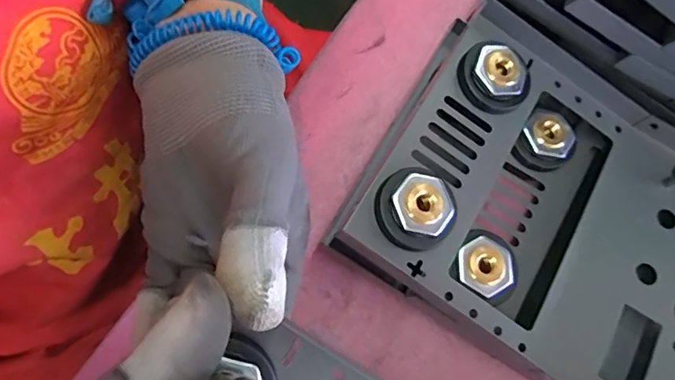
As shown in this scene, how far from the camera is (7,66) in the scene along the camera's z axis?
0.644 ft

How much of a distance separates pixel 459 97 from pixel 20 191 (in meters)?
0.215

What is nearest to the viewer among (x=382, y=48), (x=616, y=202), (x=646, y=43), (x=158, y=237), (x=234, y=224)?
(x=234, y=224)

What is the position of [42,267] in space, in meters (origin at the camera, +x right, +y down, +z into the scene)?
(-0.158, 0.041, 0.277)

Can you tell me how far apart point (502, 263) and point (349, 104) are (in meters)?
0.129

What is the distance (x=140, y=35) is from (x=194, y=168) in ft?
0.243

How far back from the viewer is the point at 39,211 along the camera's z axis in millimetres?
243

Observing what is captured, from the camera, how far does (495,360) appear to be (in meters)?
0.283

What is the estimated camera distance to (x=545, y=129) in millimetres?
288

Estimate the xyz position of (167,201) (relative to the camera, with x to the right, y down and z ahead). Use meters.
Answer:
(-0.072, 0.005, 0.221)

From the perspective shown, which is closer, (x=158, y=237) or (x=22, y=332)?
(x=158, y=237)

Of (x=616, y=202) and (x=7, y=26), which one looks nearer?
(x=7, y=26)

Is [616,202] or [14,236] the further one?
[616,202]

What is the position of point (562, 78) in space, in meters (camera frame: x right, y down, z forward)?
(0.125, -0.062, 0.295)

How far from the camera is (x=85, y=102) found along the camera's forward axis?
0.759ft

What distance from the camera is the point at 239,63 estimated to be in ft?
0.683

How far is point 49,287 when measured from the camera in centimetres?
29.4

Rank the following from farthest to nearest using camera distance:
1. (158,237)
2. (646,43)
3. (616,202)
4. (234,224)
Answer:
(616,202), (646,43), (158,237), (234,224)

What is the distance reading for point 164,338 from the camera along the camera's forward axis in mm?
150

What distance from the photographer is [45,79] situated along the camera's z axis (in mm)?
211

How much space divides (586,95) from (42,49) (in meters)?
0.272

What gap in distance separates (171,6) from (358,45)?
0.427 ft

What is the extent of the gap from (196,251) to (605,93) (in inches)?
9.04
